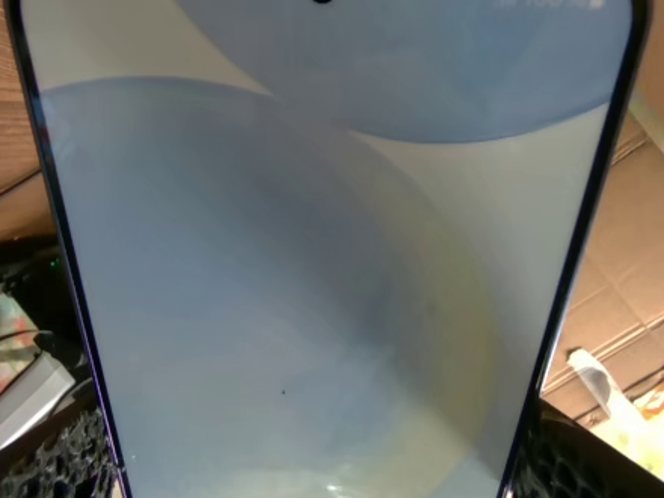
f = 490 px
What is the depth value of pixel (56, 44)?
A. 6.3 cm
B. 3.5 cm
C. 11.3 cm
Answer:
A
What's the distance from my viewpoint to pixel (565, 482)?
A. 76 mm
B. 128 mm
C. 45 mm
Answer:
A
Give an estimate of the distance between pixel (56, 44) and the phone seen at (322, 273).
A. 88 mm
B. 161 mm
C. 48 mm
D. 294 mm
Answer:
C
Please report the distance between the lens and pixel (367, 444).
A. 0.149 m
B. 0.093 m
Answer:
B
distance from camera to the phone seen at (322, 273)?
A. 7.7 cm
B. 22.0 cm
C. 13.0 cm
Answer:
A
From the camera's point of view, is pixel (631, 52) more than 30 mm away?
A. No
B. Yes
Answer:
B
